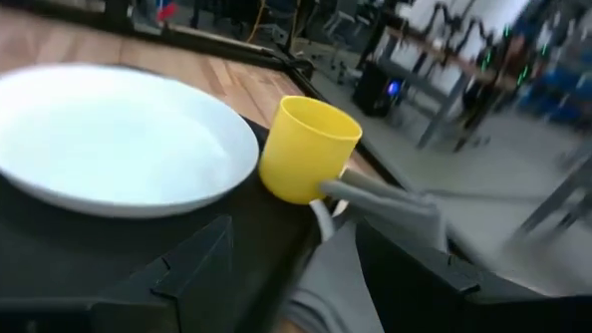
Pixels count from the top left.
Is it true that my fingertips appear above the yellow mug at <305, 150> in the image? No.
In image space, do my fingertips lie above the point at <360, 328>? Yes.
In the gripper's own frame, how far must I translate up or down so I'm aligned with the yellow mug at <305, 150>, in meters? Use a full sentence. The up/down offset of the yellow mug at <305, 150> from the tool axis, in the end effector's frame, is 0.026 m down.
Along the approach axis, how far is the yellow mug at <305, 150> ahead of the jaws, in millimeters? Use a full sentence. To be level with the yellow mug at <305, 150>, the gripper must still advance 195 mm.
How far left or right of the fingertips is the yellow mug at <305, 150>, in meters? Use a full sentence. I need to move sideways to line up with the yellow mug at <305, 150>, and the move is 0.021 m right.
